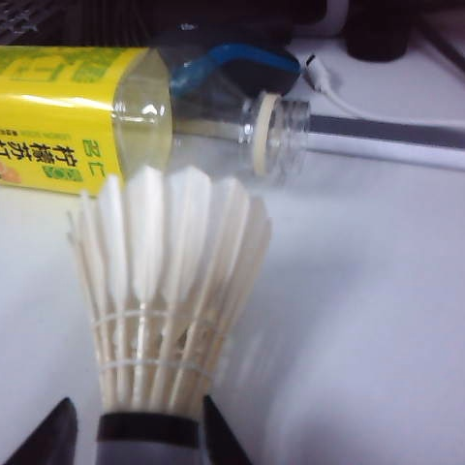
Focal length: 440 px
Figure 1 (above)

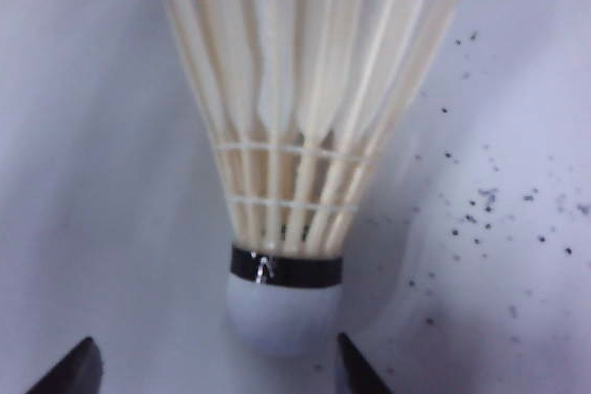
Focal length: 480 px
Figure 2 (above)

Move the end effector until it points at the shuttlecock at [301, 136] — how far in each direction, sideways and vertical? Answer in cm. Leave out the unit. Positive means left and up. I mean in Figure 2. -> -1.6, 3.3
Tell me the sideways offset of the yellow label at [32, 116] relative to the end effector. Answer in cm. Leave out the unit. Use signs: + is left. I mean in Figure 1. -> 5.2
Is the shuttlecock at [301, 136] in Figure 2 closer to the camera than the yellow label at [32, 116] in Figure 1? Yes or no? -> Yes.
